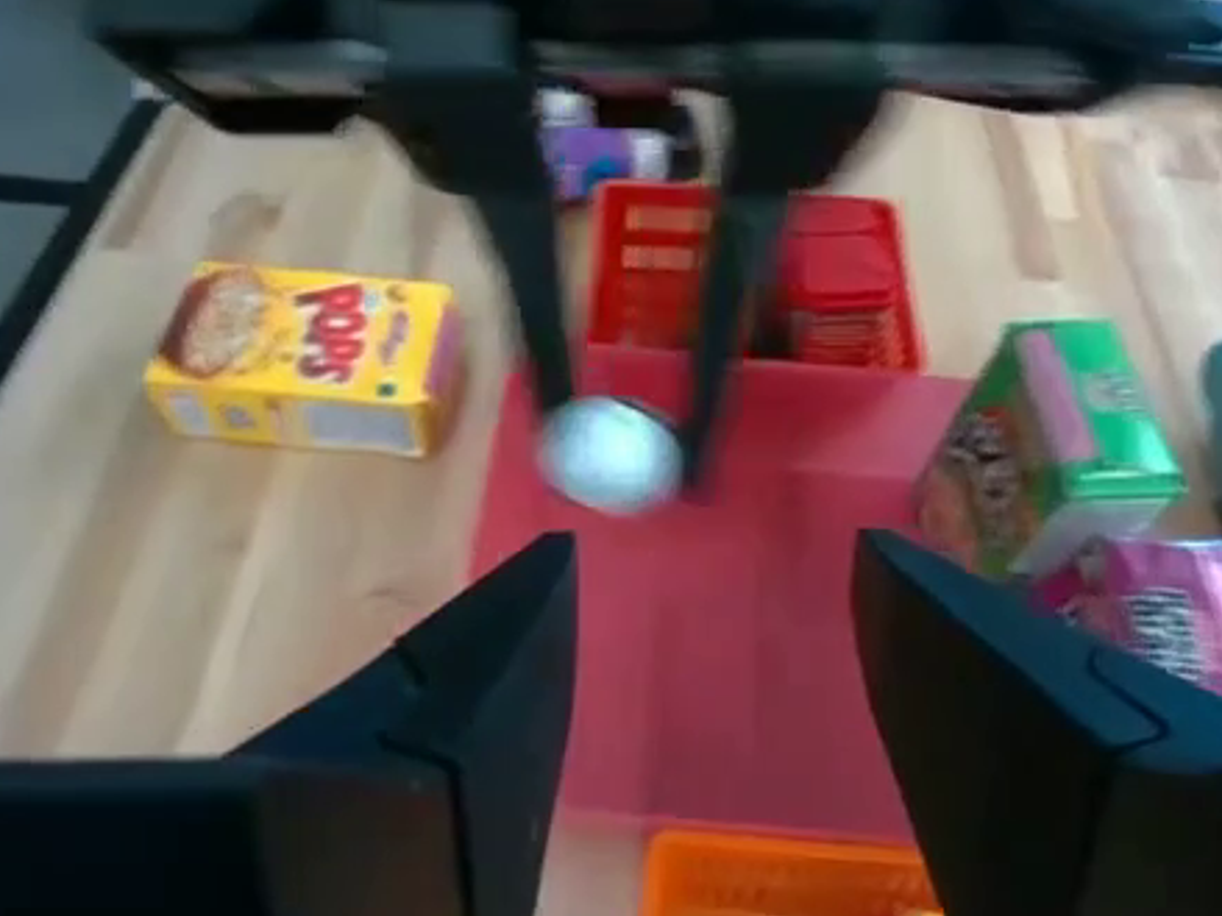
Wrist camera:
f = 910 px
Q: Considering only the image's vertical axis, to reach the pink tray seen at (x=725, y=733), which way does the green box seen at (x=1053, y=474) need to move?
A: Down
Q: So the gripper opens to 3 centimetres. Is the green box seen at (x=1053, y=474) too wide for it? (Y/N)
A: Y
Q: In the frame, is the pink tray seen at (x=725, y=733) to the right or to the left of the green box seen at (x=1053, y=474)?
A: Left
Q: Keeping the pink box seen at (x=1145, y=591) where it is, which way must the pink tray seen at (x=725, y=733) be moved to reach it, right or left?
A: Right
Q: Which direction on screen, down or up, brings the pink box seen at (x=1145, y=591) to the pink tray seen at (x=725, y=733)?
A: Down
